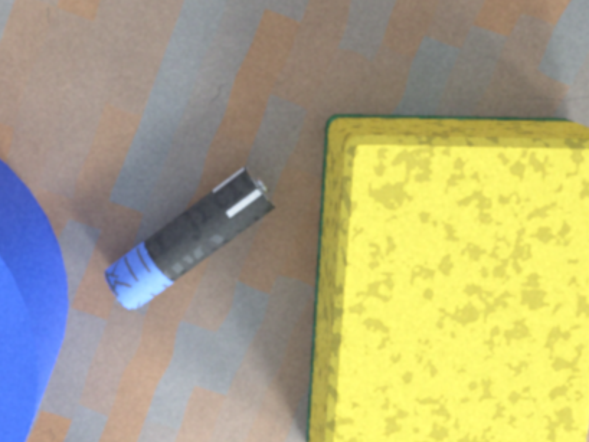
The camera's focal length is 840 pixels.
- I need to know: is point (307, 330) nearer the camera than the sponge at (460, 313) is? Return a boolean.
- False
- Based on this photo, what's the distance between the sponge at (460, 313) and the battery at (189, 239), in cm?
- Just about 7.2 cm.
- How far does the battery at (189, 239) lie from the point of view of this shot, in cm?
- Around 22.5 cm.
- distance from camera to point (84, 30), in cm?
- Roughly 22.0 cm.
- If I drew a straight line from point (84, 30) to point (307, 330), how long would it be, in cm?
- Best guess: 10.8 cm.
- How far is point (363, 17) from me, looking through this camera, in cm?
- Maybe 22.8 cm.
- For this image, determine the depth of point (49, 347). Use cm.
- Approximately 21.1 cm.
